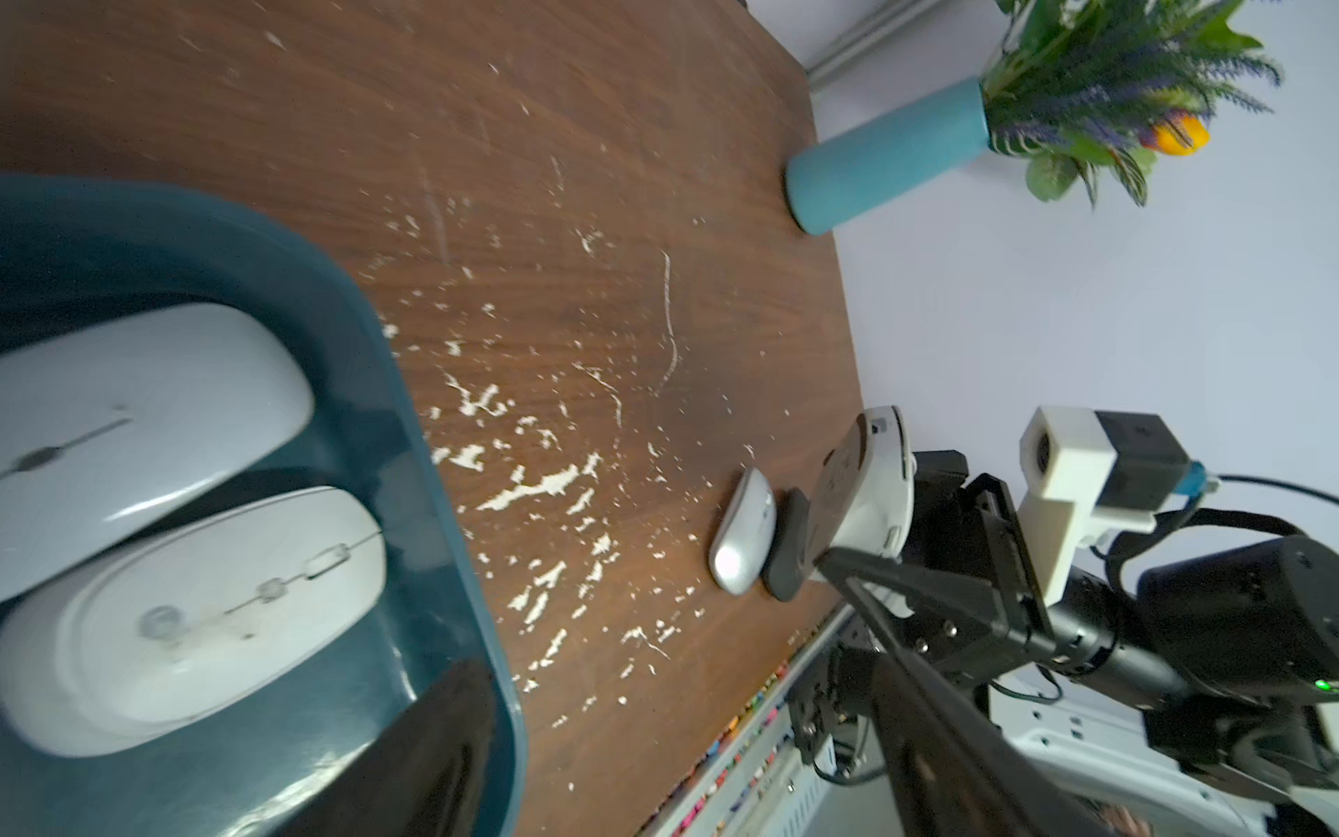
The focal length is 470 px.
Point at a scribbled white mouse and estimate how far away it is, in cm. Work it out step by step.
Location: (197, 616)
Edges: (155, 536), (226, 707)
Apparent size = sqrt((226 - 155)^2 + (707 - 536)^2) = 185 px
True size ≈ 5.6 cm
Depth = focal length * true size / apparent size = 470 * 5.6 / 185 = 14.2 cm
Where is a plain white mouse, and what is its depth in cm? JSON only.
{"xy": [139, 420], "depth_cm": 14.6}
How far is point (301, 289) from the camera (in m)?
0.166
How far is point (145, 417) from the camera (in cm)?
14.7
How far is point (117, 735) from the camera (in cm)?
13.6
